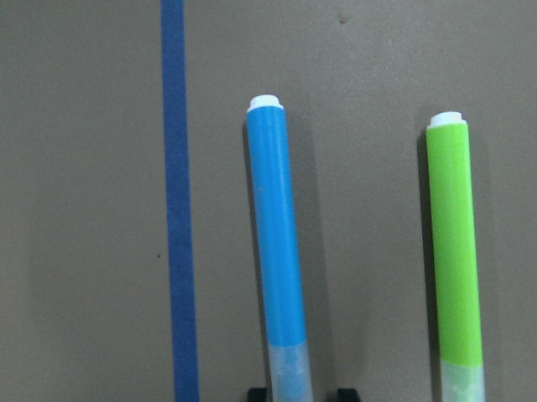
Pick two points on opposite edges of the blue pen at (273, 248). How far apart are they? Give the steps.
Real size ≈ 1.5 cm
Edges: (259, 250), (297, 247)
Size in pixels = sqrt((297 - 259)^2 + (250 - 247)^2) = 38 px
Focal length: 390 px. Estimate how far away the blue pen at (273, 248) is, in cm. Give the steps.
Depth = focal length * real size / size in pixels = 390 * 1.5 / 38 = 15.4 cm
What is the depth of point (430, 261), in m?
0.16
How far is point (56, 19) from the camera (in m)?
0.17
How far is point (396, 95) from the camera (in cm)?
16.6
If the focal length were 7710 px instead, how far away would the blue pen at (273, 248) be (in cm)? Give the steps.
Depth = focal length * real size / size in pixels = 7710 * 1.5 / 38 = 304.3 cm
